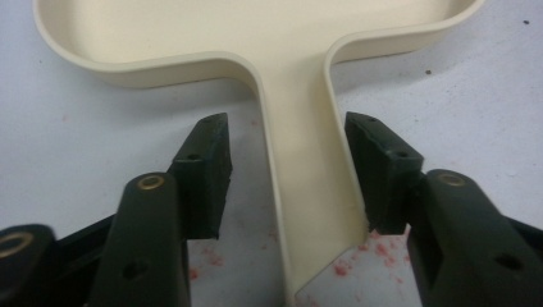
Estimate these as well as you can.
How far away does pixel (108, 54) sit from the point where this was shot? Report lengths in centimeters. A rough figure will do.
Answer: 11 centimeters, roughly.
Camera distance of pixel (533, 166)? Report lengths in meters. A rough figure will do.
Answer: 0.11 meters from the camera.
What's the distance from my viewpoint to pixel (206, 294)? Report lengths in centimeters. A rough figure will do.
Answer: Estimated at 10 centimeters.
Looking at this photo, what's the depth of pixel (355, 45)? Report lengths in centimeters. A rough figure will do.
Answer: 10 centimeters, roughly.
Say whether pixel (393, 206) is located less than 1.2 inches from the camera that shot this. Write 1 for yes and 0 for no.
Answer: 0
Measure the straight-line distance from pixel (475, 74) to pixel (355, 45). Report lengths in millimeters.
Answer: Somewhere around 63 millimeters.
